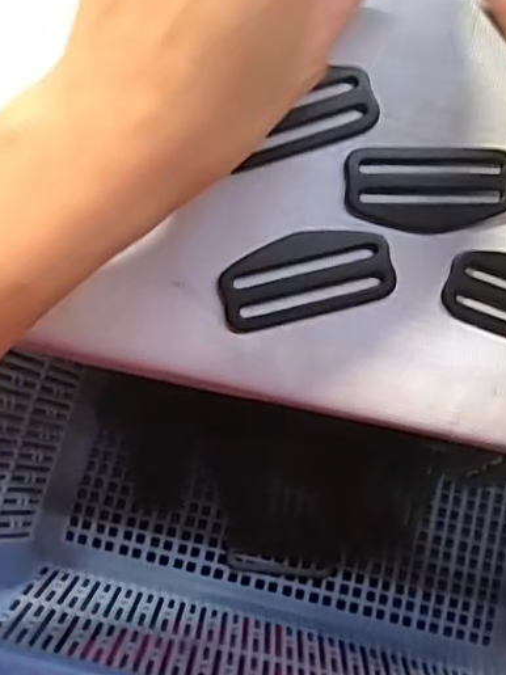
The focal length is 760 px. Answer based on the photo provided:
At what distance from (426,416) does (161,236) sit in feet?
0.363

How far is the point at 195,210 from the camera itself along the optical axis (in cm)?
25.9

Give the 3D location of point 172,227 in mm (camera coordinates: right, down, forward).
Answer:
(-27, -38, 258)

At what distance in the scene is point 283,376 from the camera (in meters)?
0.265

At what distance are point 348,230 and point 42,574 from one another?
0.269 meters

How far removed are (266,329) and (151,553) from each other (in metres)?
0.225

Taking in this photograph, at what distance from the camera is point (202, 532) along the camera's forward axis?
1.449ft

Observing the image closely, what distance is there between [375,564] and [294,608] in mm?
52

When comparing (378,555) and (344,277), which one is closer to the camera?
(344,277)

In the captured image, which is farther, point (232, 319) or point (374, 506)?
point (374, 506)

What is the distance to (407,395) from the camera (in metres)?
0.266

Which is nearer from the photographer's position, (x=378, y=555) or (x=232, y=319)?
(x=232, y=319)

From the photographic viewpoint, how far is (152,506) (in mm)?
442

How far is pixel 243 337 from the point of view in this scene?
0.857 feet

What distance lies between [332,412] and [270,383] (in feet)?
0.080

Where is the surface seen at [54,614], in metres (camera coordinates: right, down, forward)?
(-0.094, 0.131, 0.385)

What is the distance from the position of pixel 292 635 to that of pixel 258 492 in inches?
3.00

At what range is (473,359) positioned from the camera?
0.857ft

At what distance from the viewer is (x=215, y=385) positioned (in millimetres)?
262

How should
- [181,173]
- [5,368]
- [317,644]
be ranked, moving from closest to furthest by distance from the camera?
[181,173] < [5,368] < [317,644]

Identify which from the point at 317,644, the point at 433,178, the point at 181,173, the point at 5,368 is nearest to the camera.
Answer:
the point at 181,173

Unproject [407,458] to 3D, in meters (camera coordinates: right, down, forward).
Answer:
(0.091, 0.070, 0.451)

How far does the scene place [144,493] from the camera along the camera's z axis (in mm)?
442
